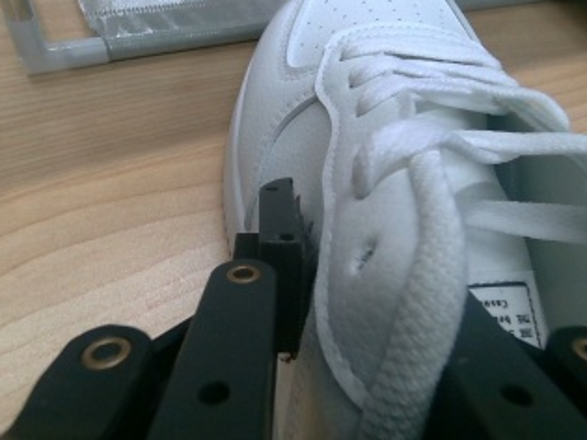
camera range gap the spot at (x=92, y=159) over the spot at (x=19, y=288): 2.8 cm
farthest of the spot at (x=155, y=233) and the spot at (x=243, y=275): the spot at (x=155, y=233)
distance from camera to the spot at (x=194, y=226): 15.9 cm
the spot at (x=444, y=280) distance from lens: 6.2 cm
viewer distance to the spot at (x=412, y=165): 7.8 cm
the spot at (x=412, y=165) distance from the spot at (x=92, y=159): 13.6 cm
